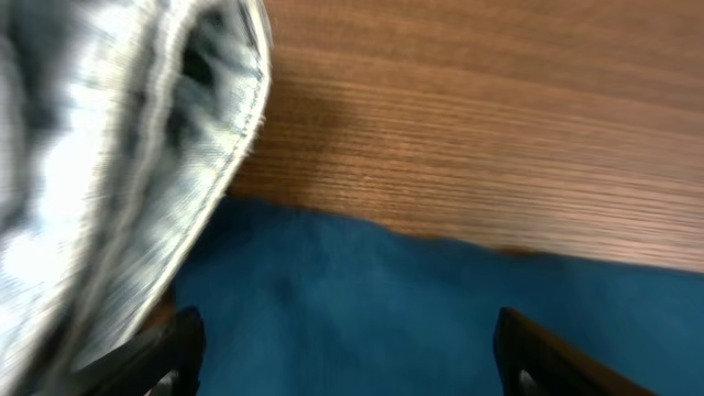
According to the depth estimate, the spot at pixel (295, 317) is 15 cm from the camera.
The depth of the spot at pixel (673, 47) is 19 cm.
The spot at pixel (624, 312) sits 17 cm from the camera.
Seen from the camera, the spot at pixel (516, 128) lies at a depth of 17 cm.
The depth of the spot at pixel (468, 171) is 17 cm.
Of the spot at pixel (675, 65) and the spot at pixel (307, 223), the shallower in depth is the spot at pixel (307, 223).
